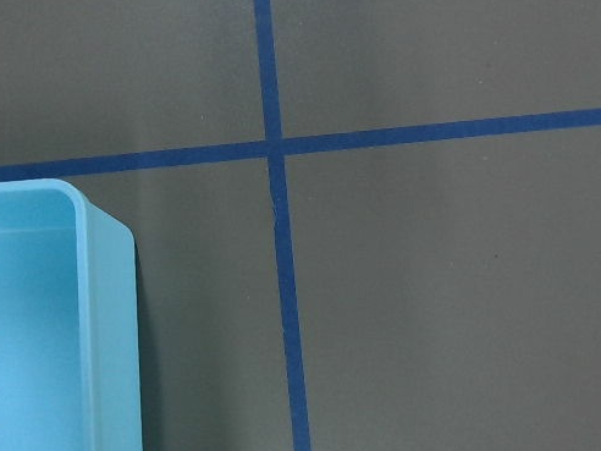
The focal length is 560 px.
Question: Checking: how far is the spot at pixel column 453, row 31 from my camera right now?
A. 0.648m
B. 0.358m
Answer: B

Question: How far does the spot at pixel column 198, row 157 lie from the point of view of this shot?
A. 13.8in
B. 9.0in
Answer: A

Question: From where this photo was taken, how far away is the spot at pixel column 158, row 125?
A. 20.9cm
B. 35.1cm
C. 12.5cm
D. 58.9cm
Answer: B

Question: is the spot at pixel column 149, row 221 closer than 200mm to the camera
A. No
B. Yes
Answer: A

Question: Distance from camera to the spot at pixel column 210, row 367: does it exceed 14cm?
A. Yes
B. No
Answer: A

